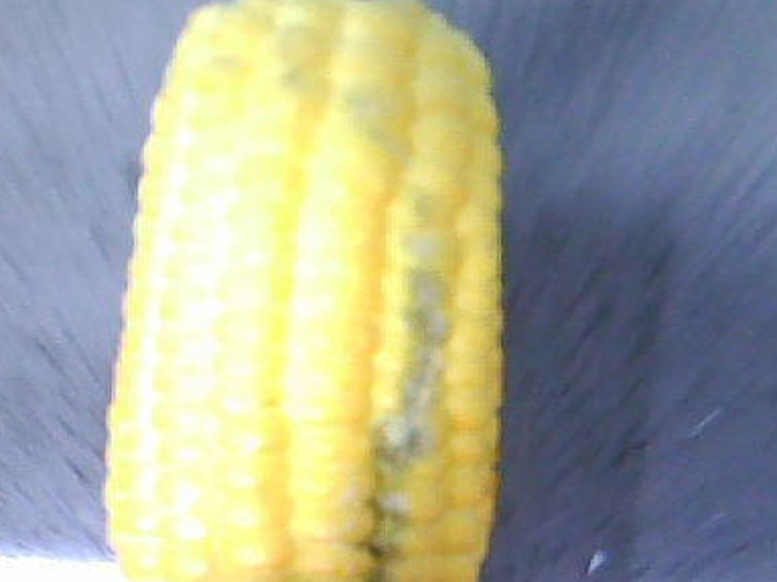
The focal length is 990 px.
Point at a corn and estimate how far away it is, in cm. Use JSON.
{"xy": [299, 491], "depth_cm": 8.8}
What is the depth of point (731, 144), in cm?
20.8
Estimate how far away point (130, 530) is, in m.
0.096
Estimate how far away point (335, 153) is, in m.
0.090
